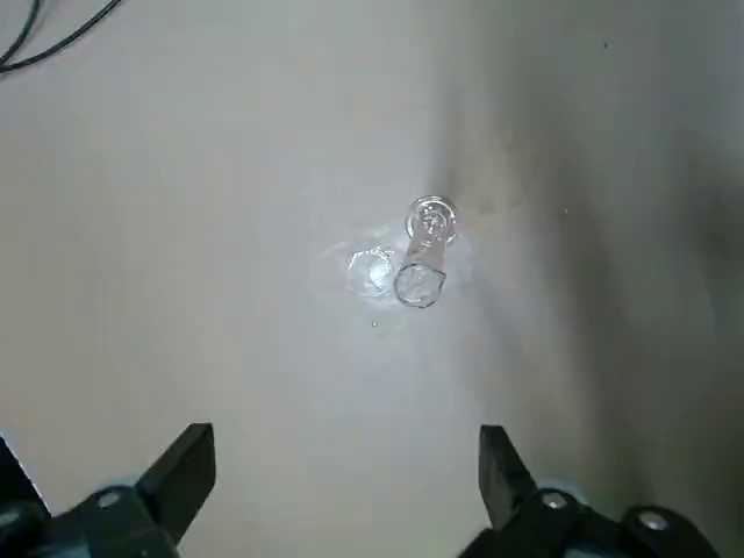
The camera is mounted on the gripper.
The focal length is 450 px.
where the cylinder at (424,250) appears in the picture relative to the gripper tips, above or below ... Above
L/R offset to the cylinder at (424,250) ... Right 6.0 centimeters
